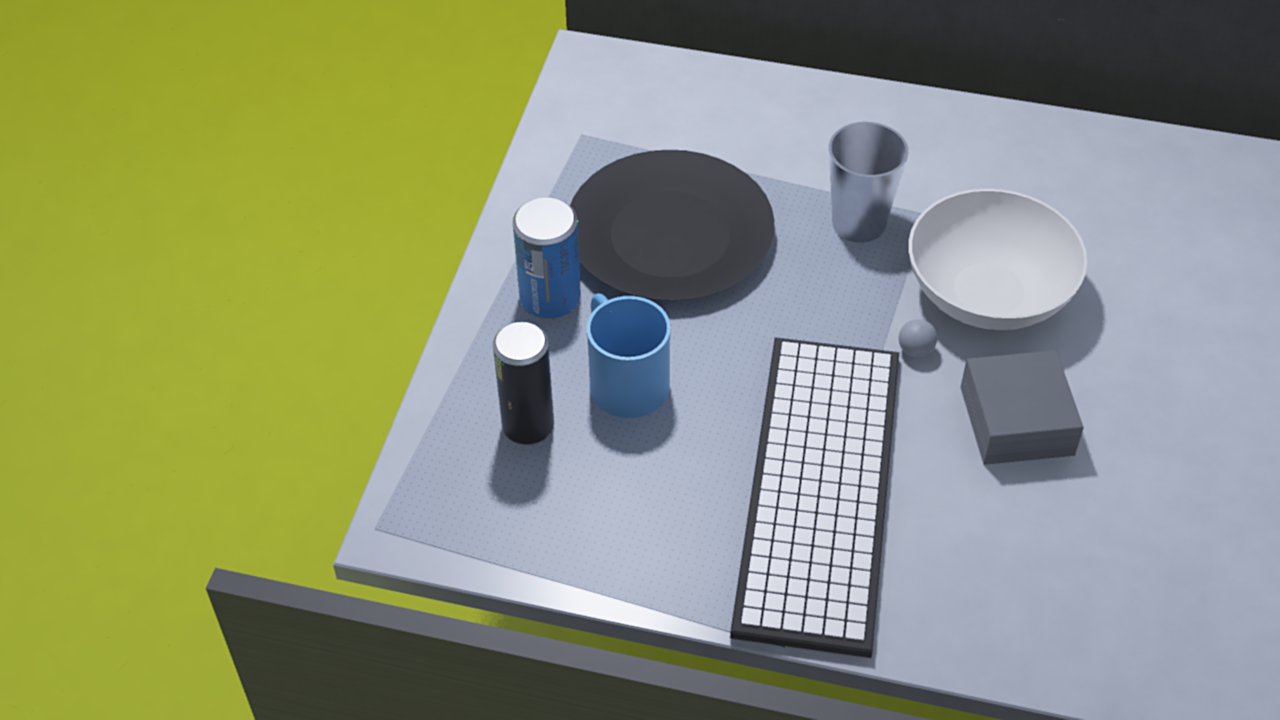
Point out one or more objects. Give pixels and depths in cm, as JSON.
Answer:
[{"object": "can", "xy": [524, 383], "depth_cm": 165.1}, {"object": "bowl", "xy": [996, 258], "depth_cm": 188.2}]

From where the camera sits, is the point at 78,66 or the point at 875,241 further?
the point at 78,66

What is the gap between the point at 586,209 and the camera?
1.917 m

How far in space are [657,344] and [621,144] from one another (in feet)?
1.109

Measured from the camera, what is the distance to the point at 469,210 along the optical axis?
303.5 centimetres

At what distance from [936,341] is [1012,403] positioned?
0.120m

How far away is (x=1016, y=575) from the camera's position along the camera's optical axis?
5.351 ft

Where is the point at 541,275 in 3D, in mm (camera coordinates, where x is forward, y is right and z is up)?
(1780, -101, 87)

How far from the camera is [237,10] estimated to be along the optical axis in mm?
3387

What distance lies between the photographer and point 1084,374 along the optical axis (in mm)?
1785

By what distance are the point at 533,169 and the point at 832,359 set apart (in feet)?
1.437

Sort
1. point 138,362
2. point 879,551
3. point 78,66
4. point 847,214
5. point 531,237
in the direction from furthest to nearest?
1. point 78,66
2. point 138,362
3. point 847,214
4. point 531,237
5. point 879,551

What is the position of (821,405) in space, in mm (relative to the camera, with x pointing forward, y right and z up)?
(1739, 182, -46)

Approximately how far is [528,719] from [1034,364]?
2.135 ft

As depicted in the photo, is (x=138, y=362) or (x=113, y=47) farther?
(x=113, y=47)

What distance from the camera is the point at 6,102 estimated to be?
3222 mm

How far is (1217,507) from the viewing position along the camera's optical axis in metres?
1.679

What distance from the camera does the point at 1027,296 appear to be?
6.061 feet
